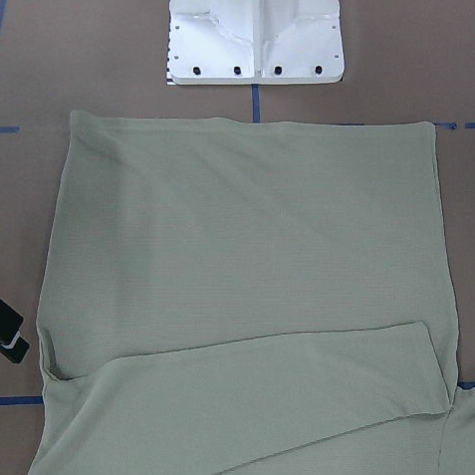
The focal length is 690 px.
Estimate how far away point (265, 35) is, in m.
1.002
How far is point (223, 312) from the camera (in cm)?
87.7
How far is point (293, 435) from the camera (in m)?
0.807
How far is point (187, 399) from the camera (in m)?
0.821
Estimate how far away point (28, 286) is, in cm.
87.9
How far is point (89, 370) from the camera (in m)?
0.834
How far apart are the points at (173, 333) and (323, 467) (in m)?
0.248
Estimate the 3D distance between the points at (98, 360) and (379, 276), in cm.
37.2
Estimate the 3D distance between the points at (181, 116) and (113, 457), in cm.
50.2
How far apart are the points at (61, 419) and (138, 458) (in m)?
0.101
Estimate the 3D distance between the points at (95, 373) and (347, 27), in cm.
65.6
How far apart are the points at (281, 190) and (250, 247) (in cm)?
9.8
